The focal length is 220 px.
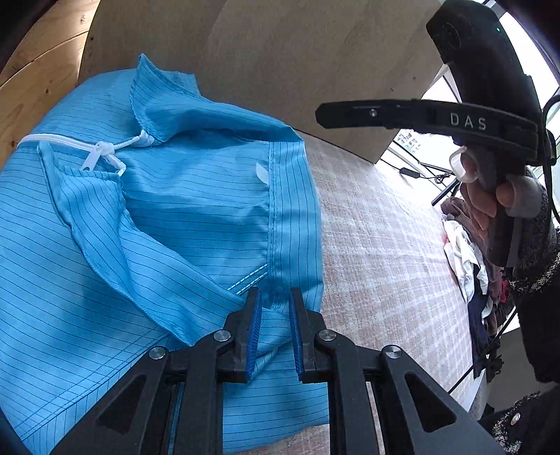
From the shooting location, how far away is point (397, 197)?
37.2 centimetres

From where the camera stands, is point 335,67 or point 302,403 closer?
point 302,403

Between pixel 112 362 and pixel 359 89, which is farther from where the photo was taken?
pixel 359 89

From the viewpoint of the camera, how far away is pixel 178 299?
3.41 inches

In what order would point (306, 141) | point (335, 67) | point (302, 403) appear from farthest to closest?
point (306, 141) > point (335, 67) > point (302, 403)

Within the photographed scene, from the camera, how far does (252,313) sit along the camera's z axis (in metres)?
0.08

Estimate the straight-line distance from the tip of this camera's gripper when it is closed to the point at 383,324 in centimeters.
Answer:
14.1

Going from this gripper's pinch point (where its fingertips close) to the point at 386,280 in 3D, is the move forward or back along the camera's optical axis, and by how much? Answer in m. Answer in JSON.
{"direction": "forward", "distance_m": 0.099}

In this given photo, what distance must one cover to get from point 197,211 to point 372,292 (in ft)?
0.62

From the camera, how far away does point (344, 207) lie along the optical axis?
254mm

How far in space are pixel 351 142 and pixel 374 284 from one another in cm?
23.1

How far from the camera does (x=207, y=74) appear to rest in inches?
7.12

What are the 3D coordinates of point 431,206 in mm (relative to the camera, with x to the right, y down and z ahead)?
(445, -86, 495)

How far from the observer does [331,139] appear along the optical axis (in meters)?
0.30

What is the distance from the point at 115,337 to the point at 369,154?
1.376 ft

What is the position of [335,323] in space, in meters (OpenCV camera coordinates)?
(0.050, 0.074, 0.167)

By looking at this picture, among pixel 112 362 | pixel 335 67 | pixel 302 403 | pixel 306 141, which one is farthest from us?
pixel 306 141

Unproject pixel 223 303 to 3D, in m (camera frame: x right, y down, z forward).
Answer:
(-0.025, 0.031, 0.095)

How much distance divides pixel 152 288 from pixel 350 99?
0.31 m

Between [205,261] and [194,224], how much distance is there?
21 millimetres

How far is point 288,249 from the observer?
11.5cm

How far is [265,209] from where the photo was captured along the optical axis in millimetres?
122

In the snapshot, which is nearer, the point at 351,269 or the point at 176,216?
the point at 176,216

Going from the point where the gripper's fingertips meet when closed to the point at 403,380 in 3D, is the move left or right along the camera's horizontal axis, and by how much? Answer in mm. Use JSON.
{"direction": "right", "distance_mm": 36}

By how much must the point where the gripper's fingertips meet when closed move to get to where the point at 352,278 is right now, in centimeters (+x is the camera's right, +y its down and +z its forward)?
(7.7, 0.6, 7.3)

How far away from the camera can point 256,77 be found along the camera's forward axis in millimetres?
200

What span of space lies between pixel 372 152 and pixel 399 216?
0.13 meters
